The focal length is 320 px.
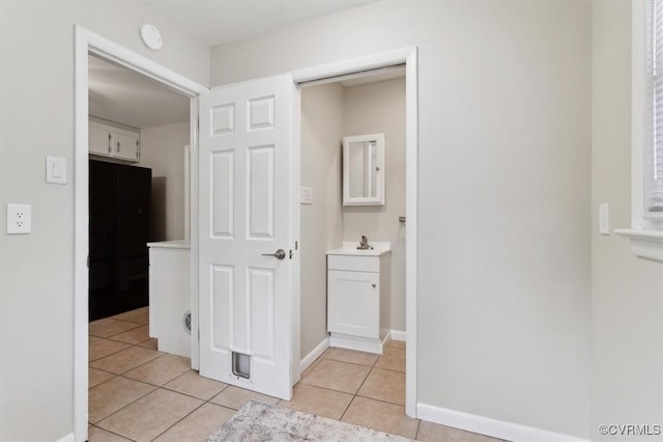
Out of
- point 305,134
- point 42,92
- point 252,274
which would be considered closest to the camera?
point 42,92

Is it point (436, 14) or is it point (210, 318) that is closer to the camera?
point (436, 14)

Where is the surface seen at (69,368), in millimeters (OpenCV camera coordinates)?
(-1288, 727, 1561)

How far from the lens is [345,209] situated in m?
3.30

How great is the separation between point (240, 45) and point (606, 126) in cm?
223

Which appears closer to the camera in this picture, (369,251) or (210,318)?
(210,318)

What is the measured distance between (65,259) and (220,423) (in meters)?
1.18

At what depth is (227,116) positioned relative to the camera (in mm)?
2199

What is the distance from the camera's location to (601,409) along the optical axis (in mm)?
1422

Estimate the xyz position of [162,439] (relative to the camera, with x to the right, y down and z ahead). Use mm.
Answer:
(-879, 1131, 1644)

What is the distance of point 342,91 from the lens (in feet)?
10.8

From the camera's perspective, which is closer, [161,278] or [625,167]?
[625,167]

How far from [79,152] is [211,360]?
1559mm

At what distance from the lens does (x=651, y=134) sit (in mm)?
1040

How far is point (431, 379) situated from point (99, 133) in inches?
185

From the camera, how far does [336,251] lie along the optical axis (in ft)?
9.57

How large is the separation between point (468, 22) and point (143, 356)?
3356 millimetres

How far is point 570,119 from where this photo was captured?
1.53 m

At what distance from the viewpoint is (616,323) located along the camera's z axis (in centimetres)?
129

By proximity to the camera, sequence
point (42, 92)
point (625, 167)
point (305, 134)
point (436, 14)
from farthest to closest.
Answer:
point (305, 134) > point (436, 14) > point (42, 92) > point (625, 167)

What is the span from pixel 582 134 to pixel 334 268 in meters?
1.97

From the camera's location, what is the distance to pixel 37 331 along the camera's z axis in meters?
1.44

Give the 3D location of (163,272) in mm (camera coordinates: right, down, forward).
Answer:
(-1455, 443, 2738)
